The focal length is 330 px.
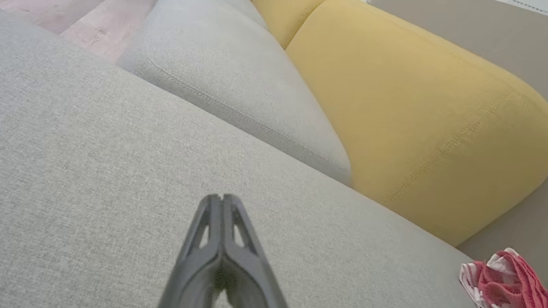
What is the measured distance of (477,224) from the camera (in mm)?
862

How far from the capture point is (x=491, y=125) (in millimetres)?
711

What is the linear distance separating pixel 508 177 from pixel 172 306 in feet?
2.871

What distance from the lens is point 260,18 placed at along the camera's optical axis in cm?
189.9

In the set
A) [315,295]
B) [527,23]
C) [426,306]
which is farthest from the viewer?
[527,23]

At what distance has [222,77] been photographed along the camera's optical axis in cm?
66.8

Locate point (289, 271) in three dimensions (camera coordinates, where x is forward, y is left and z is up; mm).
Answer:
(280, -13, -99)

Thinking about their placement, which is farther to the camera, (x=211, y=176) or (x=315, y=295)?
(x=211, y=176)

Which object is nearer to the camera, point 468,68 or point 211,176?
point 211,176

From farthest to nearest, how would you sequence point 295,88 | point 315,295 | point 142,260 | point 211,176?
point 295,88 → point 211,176 → point 315,295 → point 142,260

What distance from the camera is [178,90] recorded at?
0.595 meters

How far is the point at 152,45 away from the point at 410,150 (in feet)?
1.927

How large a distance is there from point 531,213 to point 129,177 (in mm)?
934

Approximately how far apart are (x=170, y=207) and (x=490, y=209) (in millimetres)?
816

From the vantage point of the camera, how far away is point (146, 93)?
39.4 centimetres

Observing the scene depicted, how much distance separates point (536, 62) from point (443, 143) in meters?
0.509

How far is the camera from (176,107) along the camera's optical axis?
40.9 centimetres

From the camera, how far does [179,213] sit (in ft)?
0.824

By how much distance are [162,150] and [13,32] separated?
22.1cm

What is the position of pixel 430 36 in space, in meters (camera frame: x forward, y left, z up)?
(1.004, -0.424, 0.322)

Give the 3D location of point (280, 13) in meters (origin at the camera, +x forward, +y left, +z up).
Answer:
(1.949, -0.029, 0.792)

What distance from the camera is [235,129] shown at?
465 mm

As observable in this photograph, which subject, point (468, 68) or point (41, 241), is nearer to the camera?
point (41, 241)
